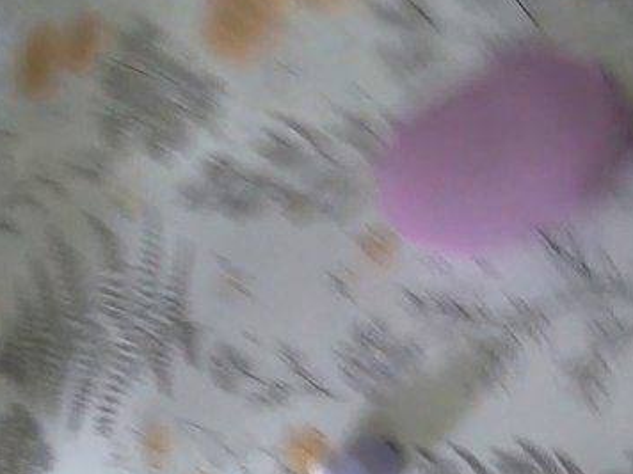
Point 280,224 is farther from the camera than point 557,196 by 7.9 centimetres.
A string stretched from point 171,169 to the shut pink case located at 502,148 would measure 15.1 centimetres.
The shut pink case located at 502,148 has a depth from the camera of 16.4 centimetres.
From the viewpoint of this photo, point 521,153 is 16.1 centimetres away.
